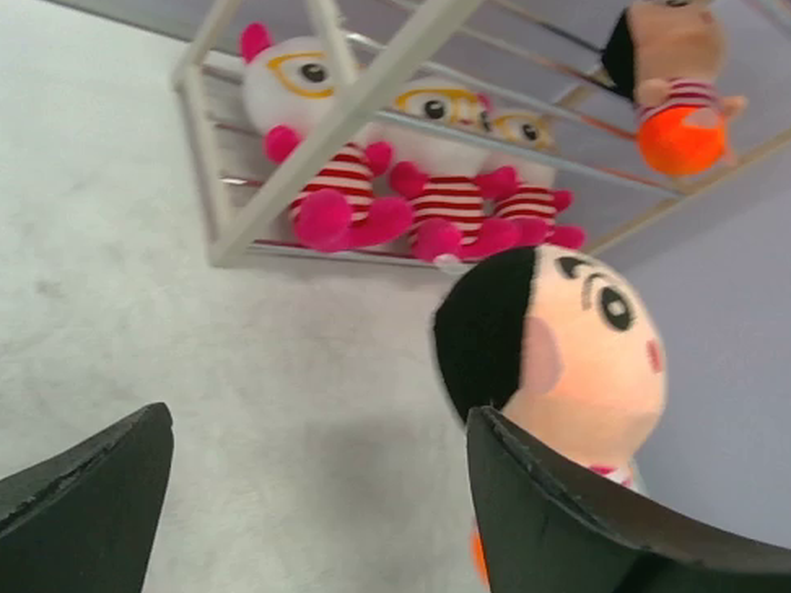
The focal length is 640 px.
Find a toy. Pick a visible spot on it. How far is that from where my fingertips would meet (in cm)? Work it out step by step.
Where the fingertips would meet: at (321, 418), depth ≈ 14.9 cm
Toy: at (663, 56), depth ≈ 57.9 cm
Forward = object depth − fingertip depth = 57.9 − 14.9 = 43.0 cm
Right of the fingertips ≈ 29.8 cm
Down from the fingertips ≈ -28.1 cm
Straight-line distance = √(forward² + right² + down²) = √(43.0² + 29.8² + (-28.1)²) = 59.4 cm
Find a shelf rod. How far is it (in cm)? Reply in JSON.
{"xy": [562, 35], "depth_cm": 61.7}
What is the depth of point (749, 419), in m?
0.71
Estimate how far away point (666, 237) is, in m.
0.78
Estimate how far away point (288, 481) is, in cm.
47.2
